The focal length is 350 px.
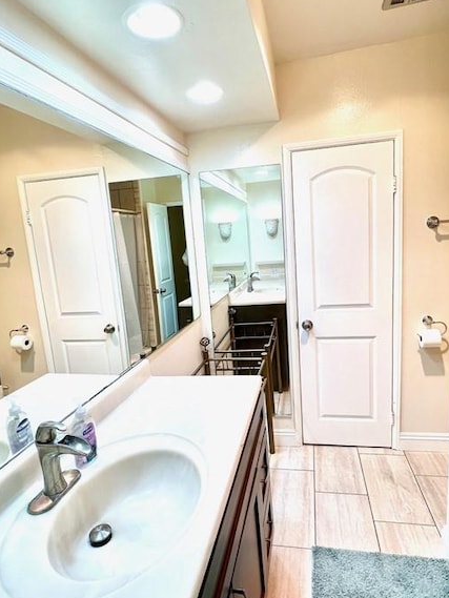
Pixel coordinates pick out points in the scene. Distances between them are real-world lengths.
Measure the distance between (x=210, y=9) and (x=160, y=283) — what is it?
4.29ft

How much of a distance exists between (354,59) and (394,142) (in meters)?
0.55

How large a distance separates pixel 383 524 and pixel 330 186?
1956 millimetres

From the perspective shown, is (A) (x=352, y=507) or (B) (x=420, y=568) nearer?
(B) (x=420, y=568)

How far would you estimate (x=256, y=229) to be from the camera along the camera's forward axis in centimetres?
271

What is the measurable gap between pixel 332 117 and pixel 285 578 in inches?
98.6

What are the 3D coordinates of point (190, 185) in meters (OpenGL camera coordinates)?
(-0.23, 0.79, -2.50)

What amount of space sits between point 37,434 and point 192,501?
0.44 m

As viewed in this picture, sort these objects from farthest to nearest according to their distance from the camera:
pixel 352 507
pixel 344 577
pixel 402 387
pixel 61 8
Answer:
pixel 402 387 > pixel 352 507 > pixel 344 577 > pixel 61 8

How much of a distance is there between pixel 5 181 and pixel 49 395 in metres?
0.67

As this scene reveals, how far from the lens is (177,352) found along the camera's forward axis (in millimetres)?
2173

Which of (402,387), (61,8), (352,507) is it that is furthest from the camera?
(402,387)

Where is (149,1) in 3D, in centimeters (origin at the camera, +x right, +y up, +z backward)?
(-22, 90, -109)

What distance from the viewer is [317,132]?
2.23 m

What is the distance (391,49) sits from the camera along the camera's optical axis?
2.05 meters

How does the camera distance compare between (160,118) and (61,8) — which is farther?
(160,118)

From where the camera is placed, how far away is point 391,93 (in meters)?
2.09

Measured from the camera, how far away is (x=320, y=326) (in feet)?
7.87

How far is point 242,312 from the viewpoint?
2.92 metres

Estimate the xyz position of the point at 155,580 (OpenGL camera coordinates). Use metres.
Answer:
(-0.13, -0.52, -0.65)

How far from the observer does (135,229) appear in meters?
1.81

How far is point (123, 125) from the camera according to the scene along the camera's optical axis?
5.28 ft

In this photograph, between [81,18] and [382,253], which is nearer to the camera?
[81,18]
